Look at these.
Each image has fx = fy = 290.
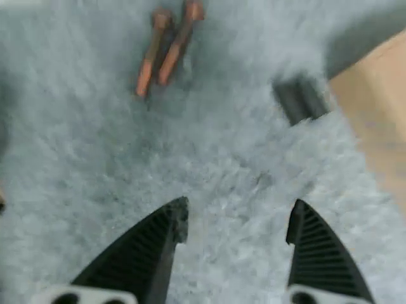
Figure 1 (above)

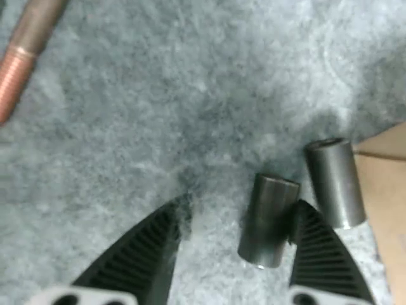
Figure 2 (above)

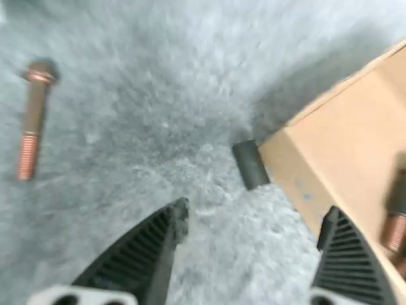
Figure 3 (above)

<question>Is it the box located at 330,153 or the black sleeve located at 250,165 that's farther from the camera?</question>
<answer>The box.</answer>
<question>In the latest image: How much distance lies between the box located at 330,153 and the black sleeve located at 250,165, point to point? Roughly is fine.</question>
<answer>3 inches.</answer>
